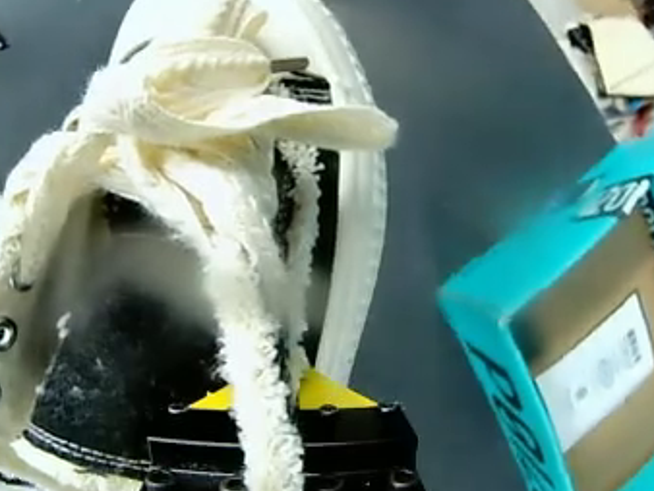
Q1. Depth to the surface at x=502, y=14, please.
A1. About 38.3 centimeters.

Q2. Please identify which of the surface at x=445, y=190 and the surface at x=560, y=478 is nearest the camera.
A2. The surface at x=560, y=478.

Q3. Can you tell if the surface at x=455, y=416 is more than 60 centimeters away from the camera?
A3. No.

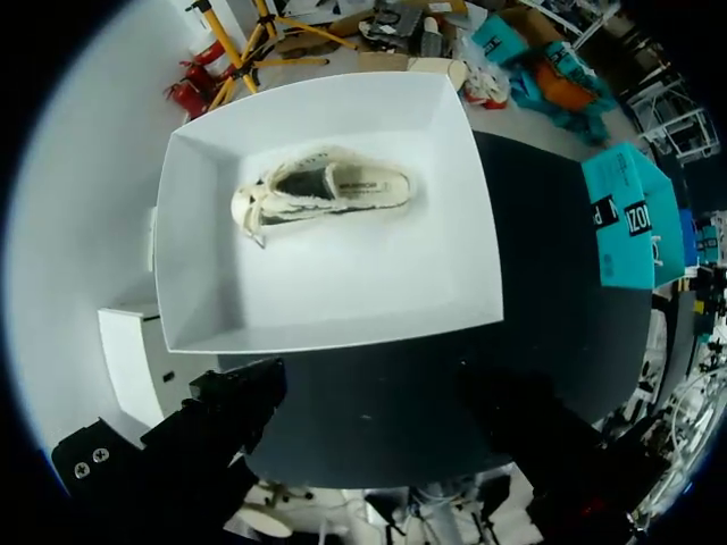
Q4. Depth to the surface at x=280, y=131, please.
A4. About 28.8 centimeters.

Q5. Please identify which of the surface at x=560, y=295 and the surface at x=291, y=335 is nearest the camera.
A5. The surface at x=291, y=335.

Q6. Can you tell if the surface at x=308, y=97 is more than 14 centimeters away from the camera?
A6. Yes.

